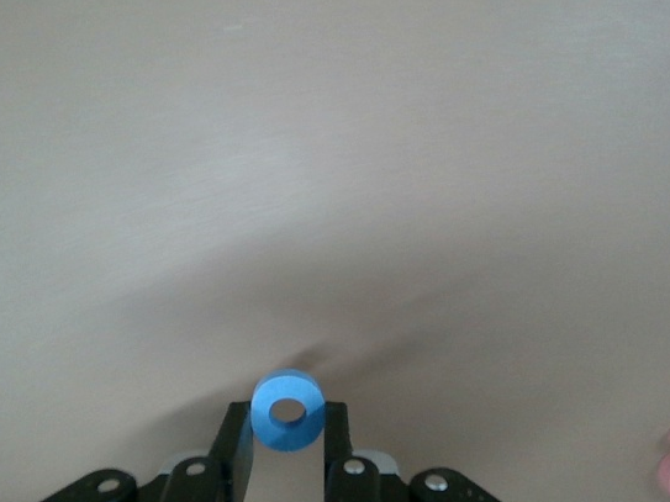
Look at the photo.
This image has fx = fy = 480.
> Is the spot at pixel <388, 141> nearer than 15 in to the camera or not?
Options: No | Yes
Yes
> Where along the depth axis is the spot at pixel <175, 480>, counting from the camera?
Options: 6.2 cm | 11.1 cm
11.1 cm
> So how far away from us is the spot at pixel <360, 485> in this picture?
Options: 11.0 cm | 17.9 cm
11.0 cm
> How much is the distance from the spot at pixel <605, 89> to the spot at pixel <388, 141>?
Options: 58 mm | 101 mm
101 mm
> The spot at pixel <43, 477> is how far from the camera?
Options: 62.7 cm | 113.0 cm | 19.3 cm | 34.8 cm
19.3 cm
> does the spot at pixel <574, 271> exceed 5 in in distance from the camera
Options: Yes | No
Yes
